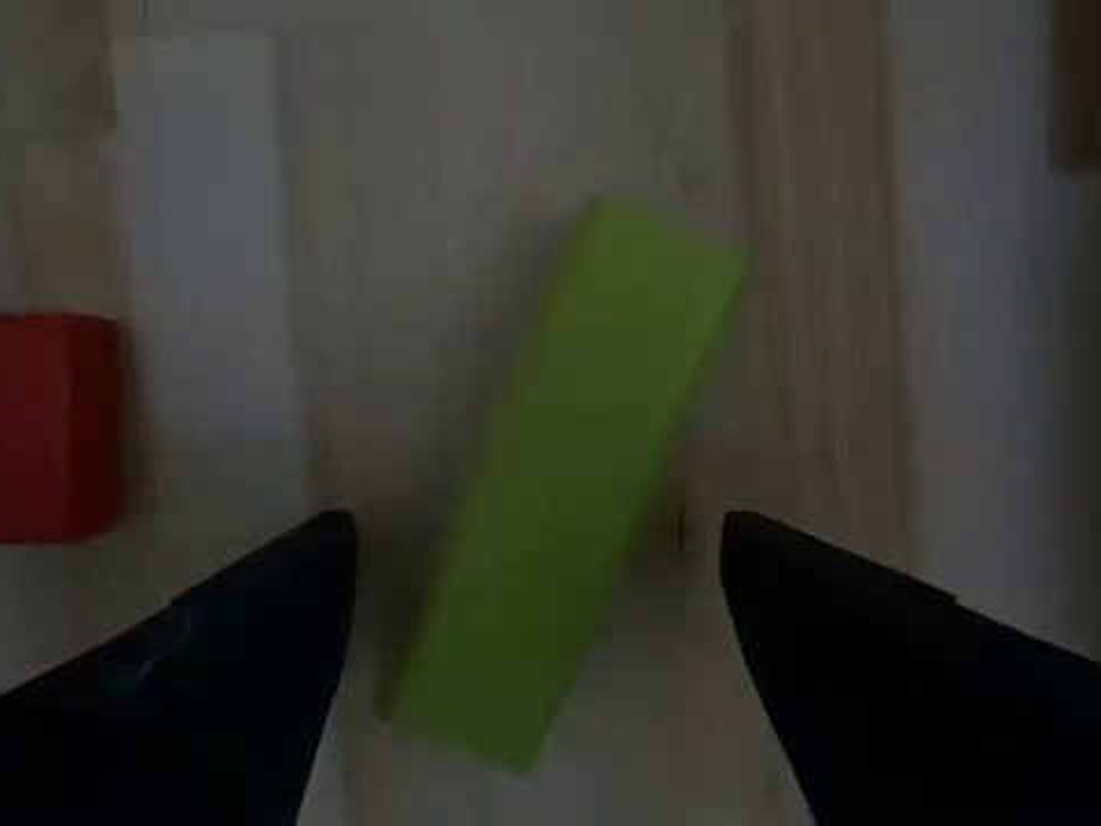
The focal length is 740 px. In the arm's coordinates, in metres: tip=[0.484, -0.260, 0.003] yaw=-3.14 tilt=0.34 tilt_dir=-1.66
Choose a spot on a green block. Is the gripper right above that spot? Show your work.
Green block: at (606, 377)
Where the gripper would land: (544, 541)
Error right in the picture ≈ 0.006 m
Error up in the picture ≈ 0.023 m
Picture right, in the arm's axes = (cos(yaw), sin(yaw)) = (cos(-3.14), sin(-3.14)) = (-1.000, -0.002)
Picture up, in the arm's axes = (-sin(yaw), cos(yaw)) = (0.002, -1.000)
Move = error right · picture right + error up · picture up = 0.006 · (-1.000, -0.002) + 0.023 · (0.002, -1.000) = (-0.006, -0.023) m
New position = tip + move = (0.484, -0.260) + (-0.006, -0.023) = (0.478, -0.283) m
Length of the move = √((-0.006)² + (-0.023)²) = 0.024 m
Lined up (within 0.02 m)? 0.024 ≥ 0.02, so no
